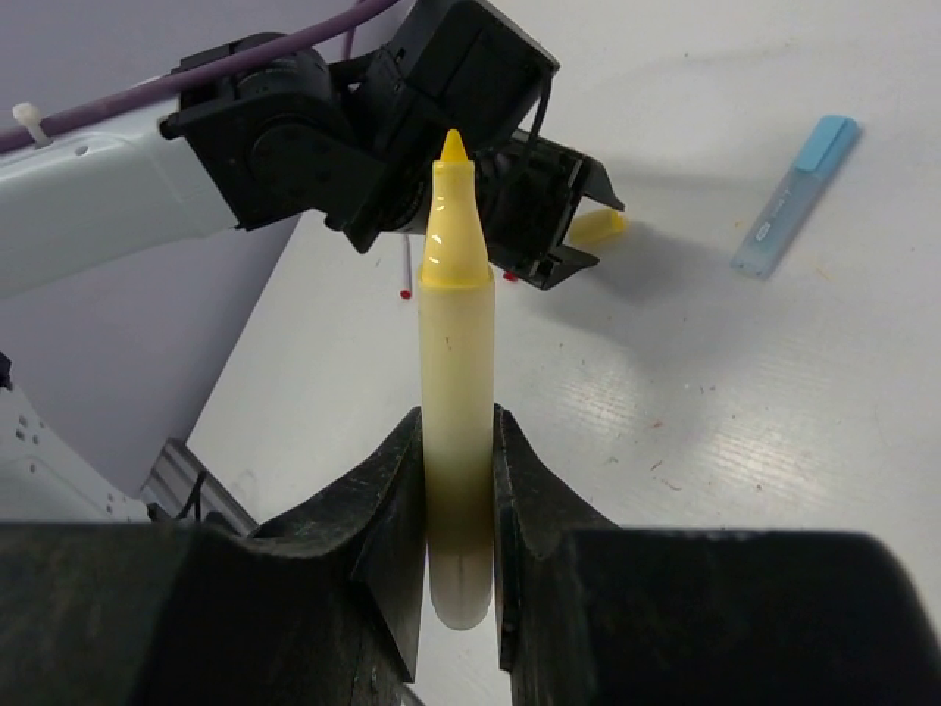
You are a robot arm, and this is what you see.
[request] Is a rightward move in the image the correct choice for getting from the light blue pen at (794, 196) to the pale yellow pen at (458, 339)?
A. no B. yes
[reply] A
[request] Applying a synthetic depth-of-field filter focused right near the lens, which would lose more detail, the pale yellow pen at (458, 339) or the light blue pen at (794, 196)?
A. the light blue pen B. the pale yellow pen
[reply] A
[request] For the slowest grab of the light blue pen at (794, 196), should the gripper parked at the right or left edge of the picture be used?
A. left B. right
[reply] A
